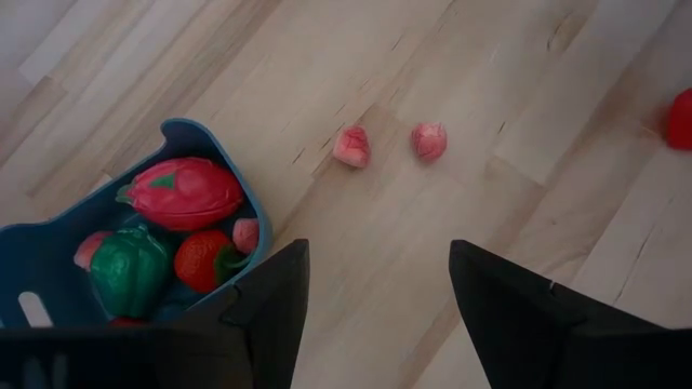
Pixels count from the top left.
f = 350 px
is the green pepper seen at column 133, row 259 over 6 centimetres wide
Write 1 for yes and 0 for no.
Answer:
0
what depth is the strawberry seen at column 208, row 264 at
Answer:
22 centimetres
